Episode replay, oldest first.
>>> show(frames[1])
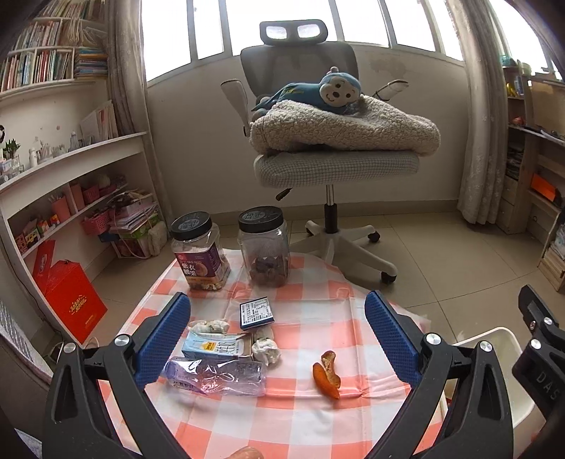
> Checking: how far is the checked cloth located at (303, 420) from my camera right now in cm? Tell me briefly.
Around 21.5 centimetres.
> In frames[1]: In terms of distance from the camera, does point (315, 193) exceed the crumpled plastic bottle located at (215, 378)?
yep
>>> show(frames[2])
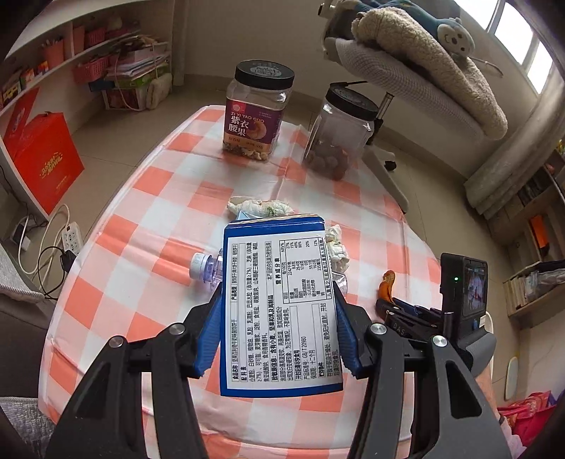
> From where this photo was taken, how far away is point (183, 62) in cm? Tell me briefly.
Close to 82.9 centimetres.
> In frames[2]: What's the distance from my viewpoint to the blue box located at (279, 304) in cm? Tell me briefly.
Looks like 9.7 centimetres.
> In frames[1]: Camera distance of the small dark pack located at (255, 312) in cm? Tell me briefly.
About 36.5 centimetres from the camera.
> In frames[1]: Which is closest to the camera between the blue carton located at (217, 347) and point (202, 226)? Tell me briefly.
The nearer one is the blue carton located at (217, 347).
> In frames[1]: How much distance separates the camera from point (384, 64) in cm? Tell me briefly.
Approximately 84.6 centimetres.
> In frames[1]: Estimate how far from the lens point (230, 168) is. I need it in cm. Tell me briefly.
It's roughly 125.3 centimetres from the lens.
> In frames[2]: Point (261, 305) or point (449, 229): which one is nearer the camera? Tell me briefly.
Point (261, 305) is closest.
